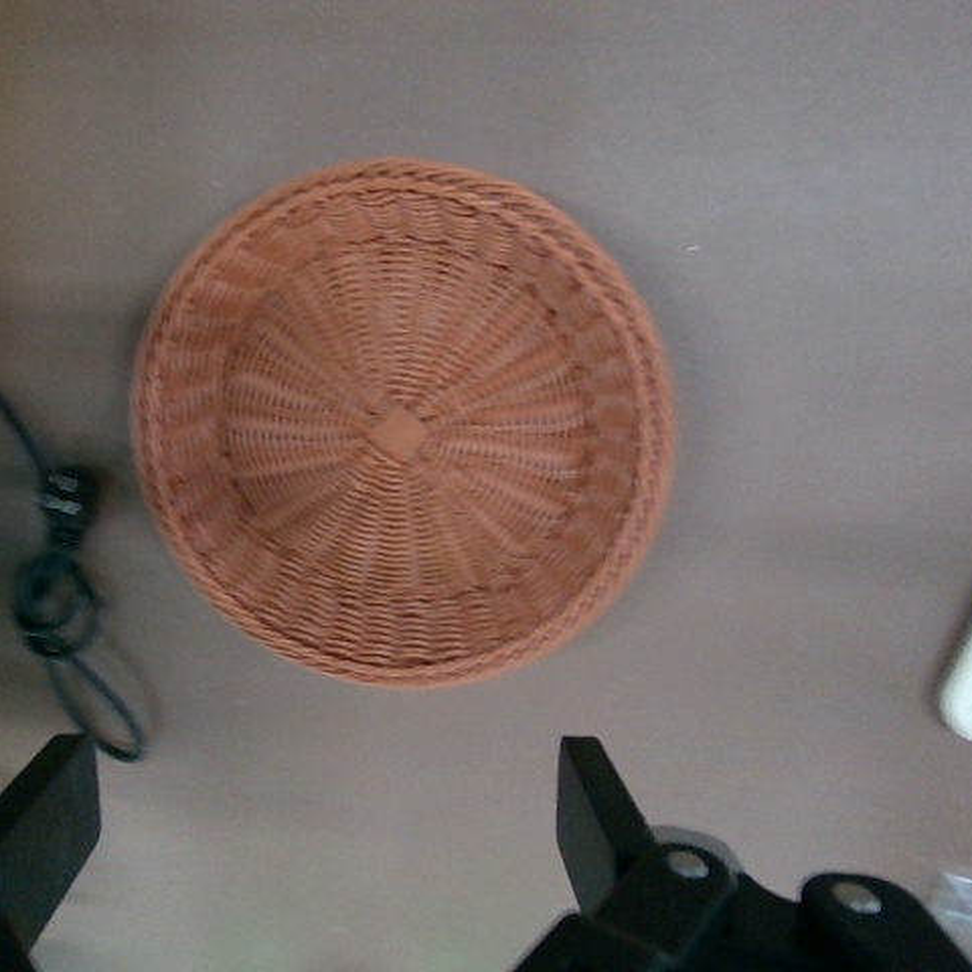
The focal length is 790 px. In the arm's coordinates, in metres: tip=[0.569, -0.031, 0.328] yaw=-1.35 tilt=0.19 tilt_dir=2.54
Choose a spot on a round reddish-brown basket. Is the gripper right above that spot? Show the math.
Round reddish-brown basket: pixel (408, 416)
Where the gripper would land: (441, 430)
Offset right in the image ≈ -0.020 m
Offset up in the image ≈ 0.009 m
Image right, in the arm's axes = (cos(yaw), sin(yaw)) = (cos(-1.35), sin(-1.35)) = (0.219, -0.976)
Image up, in the arm's axes = (-sin(yaw), cos(yaw)) = (0.976, 0.219)
Move = offset right * image right + offset up * image up = -0.020 * (0.219, -0.976) + 0.009 * (0.976, 0.219) = (0.004, 0.021) m
Goal = tip + move = (0.569, -0.031) + (0.004, 0.021) = (0.573, -0.010) m
Length of the move = sqrt(0.004^2 + 0.021^2) = 0.021 m
Lined up (within 0.02 m)? 0.021 >= 0.02, so no
